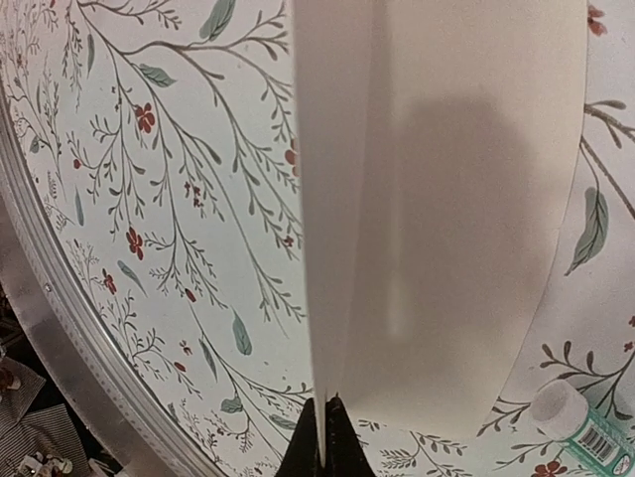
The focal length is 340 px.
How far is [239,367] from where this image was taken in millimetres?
169

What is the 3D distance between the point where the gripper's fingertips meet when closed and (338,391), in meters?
0.049

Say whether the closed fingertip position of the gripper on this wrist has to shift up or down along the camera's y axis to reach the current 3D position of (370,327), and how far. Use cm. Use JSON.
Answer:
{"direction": "up", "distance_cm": 1.9}

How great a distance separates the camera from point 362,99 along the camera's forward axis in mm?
95

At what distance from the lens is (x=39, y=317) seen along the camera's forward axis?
14.91 inches

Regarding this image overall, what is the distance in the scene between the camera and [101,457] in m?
0.565

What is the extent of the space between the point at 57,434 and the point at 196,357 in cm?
80.9

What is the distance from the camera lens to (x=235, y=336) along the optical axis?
0.528 feet

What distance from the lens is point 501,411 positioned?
0.362 feet

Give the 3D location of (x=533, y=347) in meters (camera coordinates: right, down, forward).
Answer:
(0.074, 0.038, 0.097)

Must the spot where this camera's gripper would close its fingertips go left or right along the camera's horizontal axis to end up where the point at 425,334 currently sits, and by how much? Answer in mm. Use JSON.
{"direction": "right", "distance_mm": 36}

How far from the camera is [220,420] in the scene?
0.204 meters

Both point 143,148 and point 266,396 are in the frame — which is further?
point 266,396

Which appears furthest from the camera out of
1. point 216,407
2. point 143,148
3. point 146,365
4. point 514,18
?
point 146,365

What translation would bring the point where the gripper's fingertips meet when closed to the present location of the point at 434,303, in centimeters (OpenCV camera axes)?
(3.7, -3.0, 1.4)

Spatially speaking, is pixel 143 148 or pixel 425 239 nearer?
pixel 425 239

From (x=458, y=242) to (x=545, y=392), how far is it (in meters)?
0.071

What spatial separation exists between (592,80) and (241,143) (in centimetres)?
11.9

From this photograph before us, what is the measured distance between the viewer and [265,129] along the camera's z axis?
0.116 m

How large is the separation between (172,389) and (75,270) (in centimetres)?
13.1

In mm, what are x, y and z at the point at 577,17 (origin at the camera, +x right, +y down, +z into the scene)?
(71, -60, 60)

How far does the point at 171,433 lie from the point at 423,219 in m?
0.306

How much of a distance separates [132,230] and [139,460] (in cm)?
44.3

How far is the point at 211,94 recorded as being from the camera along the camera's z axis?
121mm

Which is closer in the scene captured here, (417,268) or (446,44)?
(446,44)

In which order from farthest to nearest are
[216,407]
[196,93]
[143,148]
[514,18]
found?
[216,407] → [143,148] → [196,93] → [514,18]

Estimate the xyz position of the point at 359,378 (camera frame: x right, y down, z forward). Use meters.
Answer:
(0.017, 0.059, 0.132)
